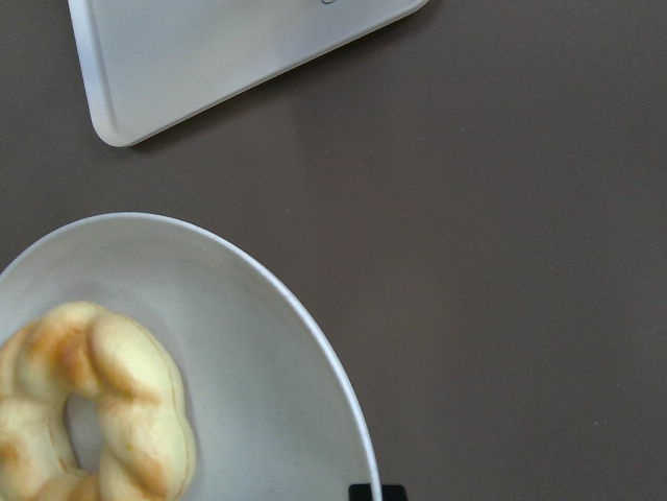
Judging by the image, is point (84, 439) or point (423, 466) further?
point (423, 466)

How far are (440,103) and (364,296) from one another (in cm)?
13.2

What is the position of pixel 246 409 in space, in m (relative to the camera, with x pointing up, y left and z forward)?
(-0.058, 0.032, 0.173)

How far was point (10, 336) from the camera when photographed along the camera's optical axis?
185mm

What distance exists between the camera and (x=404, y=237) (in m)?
0.31

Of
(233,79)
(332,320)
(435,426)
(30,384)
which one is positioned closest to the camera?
(30,384)

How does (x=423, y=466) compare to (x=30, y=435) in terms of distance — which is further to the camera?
(x=423, y=466)

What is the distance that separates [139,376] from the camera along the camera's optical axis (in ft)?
0.55

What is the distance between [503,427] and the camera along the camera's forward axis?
286 millimetres

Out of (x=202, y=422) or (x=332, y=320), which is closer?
(x=202, y=422)

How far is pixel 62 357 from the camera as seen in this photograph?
17.2 centimetres

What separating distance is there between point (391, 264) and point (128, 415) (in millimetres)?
189

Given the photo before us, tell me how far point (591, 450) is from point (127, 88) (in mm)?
419

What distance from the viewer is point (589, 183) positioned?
0.879ft

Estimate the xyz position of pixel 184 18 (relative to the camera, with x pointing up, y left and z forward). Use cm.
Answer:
(17.9, 11.6, 37.4)

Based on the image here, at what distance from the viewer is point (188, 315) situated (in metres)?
0.18

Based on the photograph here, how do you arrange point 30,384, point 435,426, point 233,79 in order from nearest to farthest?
point 30,384, point 435,426, point 233,79

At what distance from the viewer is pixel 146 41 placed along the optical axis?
1.279 ft

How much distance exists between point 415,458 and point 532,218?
0.17 m

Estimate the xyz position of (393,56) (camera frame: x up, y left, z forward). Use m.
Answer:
(0.124, -0.038, 0.311)

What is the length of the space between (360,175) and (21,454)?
0.761 ft

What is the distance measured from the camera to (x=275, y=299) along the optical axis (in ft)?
0.55
